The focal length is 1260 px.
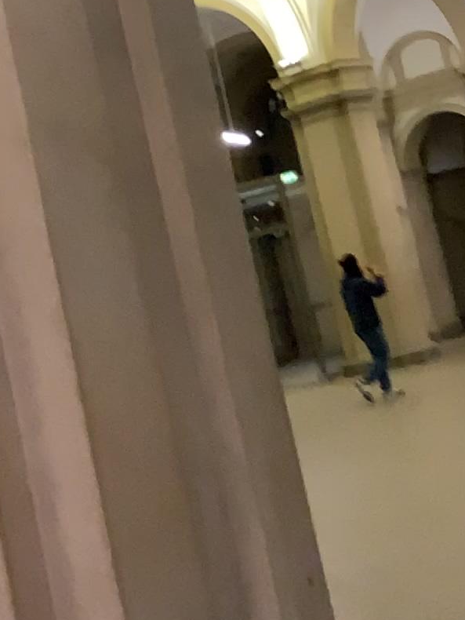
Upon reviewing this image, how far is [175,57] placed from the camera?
4.30 metres

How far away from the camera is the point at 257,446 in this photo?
4380 millimetres

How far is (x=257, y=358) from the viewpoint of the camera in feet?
14.7

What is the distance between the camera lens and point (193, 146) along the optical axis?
4.27 meters

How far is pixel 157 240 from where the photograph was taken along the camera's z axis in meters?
3.94

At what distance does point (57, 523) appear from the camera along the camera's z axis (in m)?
3.12

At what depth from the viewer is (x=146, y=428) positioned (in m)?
3.45

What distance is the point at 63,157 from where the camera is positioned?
3256 millimetres

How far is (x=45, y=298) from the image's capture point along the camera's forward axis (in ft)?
10.3
